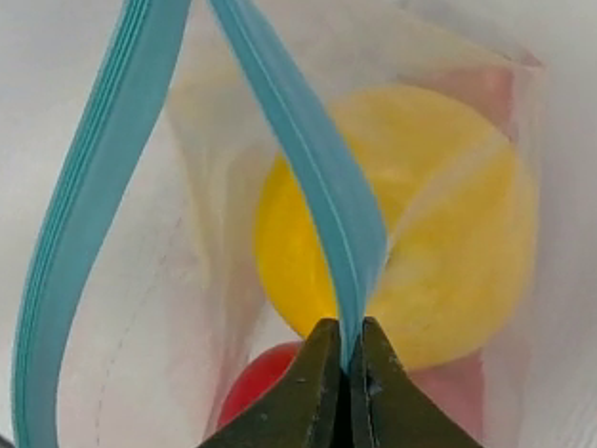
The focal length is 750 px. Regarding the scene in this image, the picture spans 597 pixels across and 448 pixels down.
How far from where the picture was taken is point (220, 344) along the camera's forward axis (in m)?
0.32

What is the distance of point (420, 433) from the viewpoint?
0.09 m

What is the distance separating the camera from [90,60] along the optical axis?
35.8 centimetres

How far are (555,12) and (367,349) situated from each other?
24.3cm

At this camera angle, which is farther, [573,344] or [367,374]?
[573,344]

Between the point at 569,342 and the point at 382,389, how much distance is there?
214 millimetres

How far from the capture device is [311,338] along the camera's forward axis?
12.9cm

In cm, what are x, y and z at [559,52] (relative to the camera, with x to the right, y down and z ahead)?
(11.2, -7.3, 31.0)

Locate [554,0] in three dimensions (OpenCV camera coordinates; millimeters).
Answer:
(110, -96, 314)

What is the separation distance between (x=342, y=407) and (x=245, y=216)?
232 millimetres

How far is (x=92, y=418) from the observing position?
33.3 centimetres

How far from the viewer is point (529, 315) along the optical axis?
0.30 metres

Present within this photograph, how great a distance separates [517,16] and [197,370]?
20.6 centimetres

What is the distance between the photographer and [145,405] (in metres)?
0.33

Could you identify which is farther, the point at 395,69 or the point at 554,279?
the point at 395,69

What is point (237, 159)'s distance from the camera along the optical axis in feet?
1.09

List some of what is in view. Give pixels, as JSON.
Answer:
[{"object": "yellow round fruit", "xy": [405, 225]}]

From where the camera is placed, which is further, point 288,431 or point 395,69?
point 395,69
